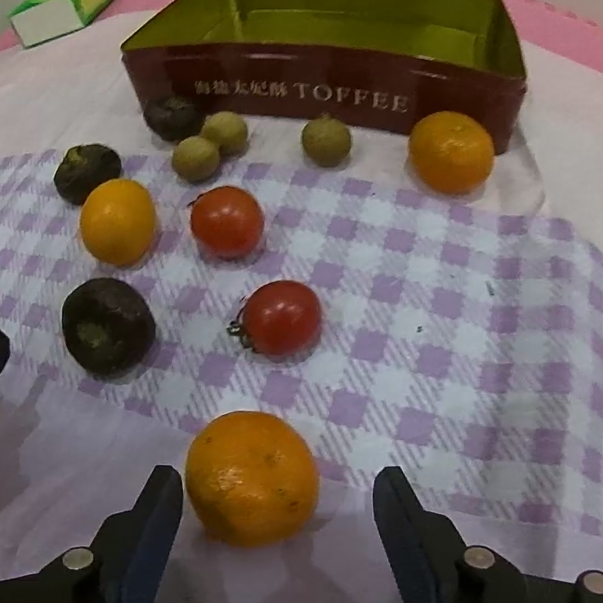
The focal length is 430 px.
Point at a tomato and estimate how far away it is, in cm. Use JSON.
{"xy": [227, 218], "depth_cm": 16.2}
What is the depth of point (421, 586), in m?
0.07
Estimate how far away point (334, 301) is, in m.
0.17
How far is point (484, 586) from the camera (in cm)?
6.5
